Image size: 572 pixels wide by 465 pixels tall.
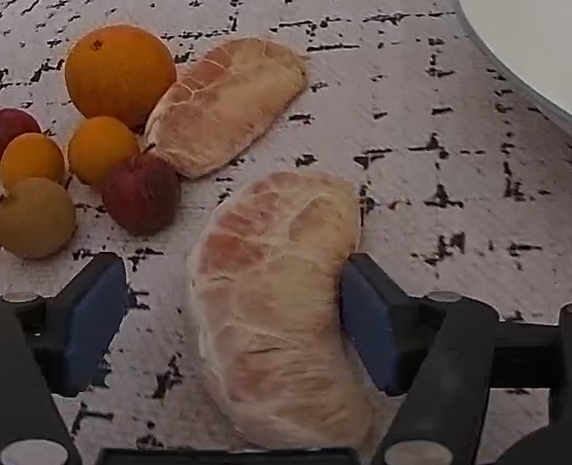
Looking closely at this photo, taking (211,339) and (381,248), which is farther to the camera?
(381,248)

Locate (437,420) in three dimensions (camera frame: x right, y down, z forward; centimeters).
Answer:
(1.7, 2.1, 7.0)

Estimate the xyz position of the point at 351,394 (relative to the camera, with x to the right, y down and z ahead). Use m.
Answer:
(0.012, 0.030, 0.120)

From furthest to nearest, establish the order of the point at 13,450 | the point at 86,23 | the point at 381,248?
the point at 86,23
the point at 381,248
the point at 13,450

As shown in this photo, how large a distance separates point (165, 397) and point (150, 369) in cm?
1.0

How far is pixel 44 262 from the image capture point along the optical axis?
7.96 inches

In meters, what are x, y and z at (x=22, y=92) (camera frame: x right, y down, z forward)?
(-0.120, -0.061, 0.276)

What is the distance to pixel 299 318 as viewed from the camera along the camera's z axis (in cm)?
12.7

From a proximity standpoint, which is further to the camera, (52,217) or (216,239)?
(52,217)

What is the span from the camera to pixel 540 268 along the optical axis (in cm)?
16.3

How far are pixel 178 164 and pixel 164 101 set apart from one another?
0.024 meters

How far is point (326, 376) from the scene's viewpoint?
0.392 ft

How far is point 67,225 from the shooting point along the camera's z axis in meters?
0.197

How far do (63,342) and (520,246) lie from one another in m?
0.123

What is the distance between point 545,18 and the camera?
20.9 cm

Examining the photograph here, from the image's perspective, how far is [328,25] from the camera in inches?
10.15

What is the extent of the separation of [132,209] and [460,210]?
97 mm

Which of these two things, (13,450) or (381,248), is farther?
(381,248)

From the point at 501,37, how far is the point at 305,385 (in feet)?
0.395

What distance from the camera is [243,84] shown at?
0.727 ft

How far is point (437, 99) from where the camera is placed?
0.701ft

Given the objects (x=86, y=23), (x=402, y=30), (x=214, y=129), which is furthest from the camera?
(x=86, y=23)

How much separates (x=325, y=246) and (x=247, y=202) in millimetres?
21
